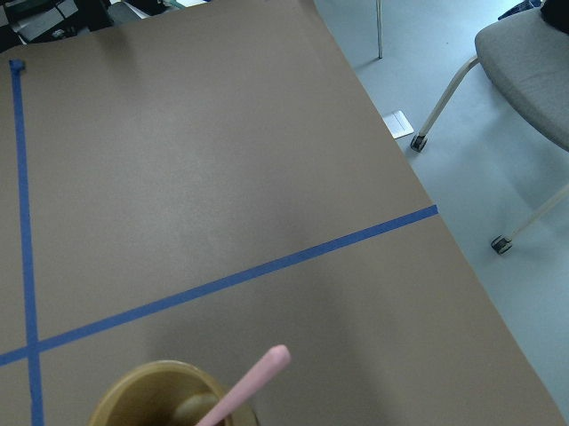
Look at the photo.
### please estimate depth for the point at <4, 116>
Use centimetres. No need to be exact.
49 cm

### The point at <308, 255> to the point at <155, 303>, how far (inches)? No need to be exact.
6 in

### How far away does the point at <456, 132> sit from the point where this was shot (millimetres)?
1497 mm

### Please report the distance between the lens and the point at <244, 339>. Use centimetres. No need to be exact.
36 cm

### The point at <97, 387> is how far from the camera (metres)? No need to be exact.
0.35 m

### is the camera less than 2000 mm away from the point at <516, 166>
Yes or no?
Yes

